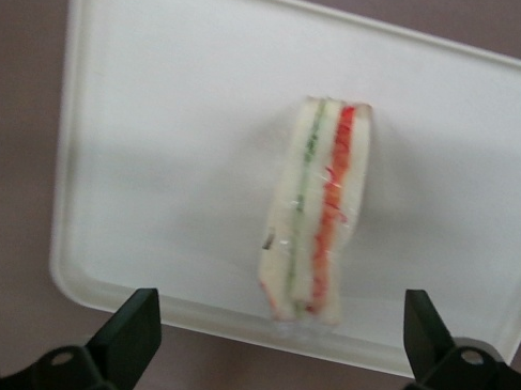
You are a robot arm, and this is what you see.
Q1. Before I go further, how long is the sandwich? (in inches) No need to be exact. Leave out the unit.
A1. 6

Q2. Width of the sandwich please. (in inches) No need to be exact. Leave out the unit.
A2. 2

Q3. The cream tray — depth? (in inches) No need to be exact. Leave out the unit.
A3. 12

